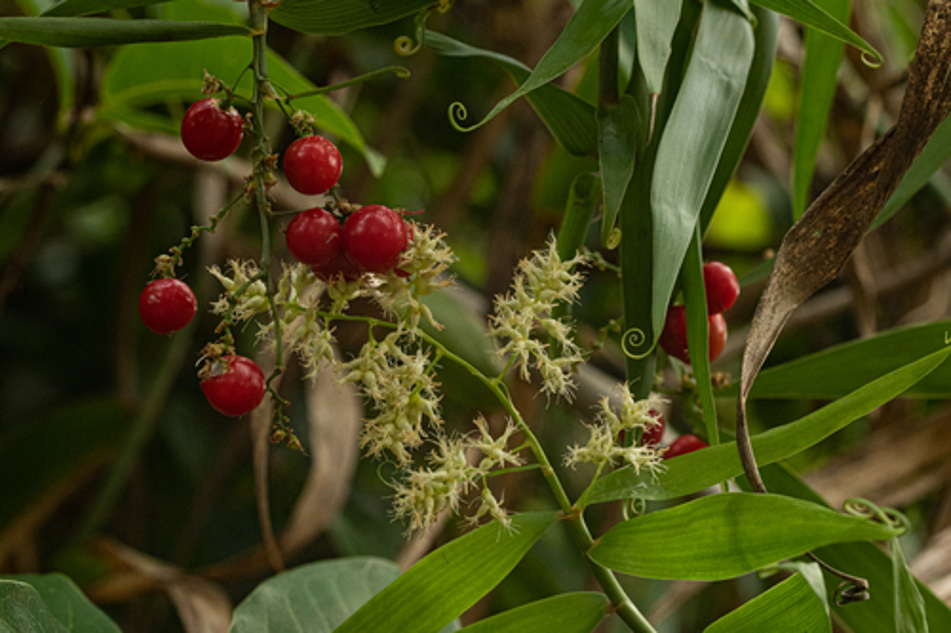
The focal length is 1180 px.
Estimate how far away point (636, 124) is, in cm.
15.1
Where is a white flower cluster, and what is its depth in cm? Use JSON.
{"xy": [537, 316], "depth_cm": 14.7}
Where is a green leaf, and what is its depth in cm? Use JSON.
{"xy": [725, 535], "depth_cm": 13.9}
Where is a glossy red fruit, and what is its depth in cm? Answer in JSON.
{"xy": [375, 238], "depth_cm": 14.0}
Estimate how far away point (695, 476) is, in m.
0.143
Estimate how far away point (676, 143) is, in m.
0.141
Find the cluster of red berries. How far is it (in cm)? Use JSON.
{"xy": [303, 244], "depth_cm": 14.3}
